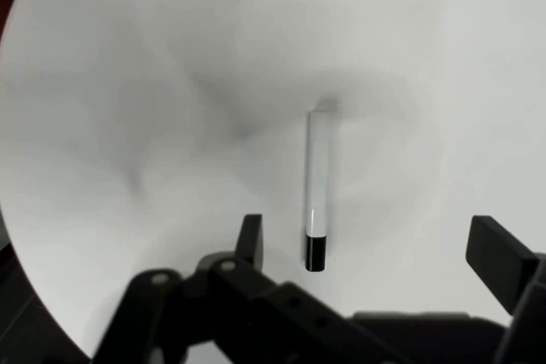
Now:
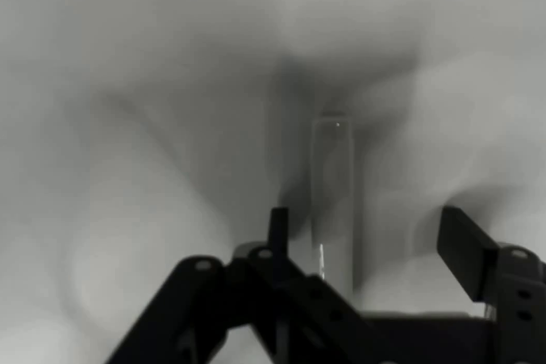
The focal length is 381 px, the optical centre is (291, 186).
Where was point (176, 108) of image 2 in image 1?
[236, 104]
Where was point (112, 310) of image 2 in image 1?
[189, 214]
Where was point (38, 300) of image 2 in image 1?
[146, 208]
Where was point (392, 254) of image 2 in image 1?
[342, 181]
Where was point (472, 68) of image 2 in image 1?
[381, 90]
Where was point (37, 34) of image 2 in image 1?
[165, 63]
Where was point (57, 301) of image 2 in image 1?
[158, 208]
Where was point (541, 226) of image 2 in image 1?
[413, 167]
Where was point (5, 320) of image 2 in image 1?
[125, 220]
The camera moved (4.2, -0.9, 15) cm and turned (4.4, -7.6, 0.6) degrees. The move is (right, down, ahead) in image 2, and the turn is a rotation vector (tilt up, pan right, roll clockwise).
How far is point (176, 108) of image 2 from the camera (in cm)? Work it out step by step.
Same point in image 1: (236, 104)
Lens distortion: small
Corrected for the turn = (236, 104) rotated by (-4.4, 7.6, -0.6) degrees = (287, 135)
Shift in x = 287 - 176 = 111 px
Pixels from centre = 287 - 291 = -4 px
Depth = (focal length * move right - pixels from centre * move ahead) / shift = (381 * 4.2 - (-4) * 15) / 111 = (1600.2 - (-60)) / 111 = 1660.2 / 111 = 15.0 cm
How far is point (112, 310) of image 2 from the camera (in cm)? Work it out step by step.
Same point in image 1: (189, 214)
Lens distortion: small
Corrected for the turn = (189, 214) rotated by (-4.4, 7.6, -0.6) degrees = (241, 243)
Shift in x = 241 - 112 = 129 px
Pixels from centre = 241 - 291 = -50 px
Depth = (focal length * move right - pixels from centre * move ahead) / shift = (381 * 4.2 - (-50) * 15) / 129 = (1600.2 - (-750)) / 129 = 2350.2 / 129 = 18.2 cm
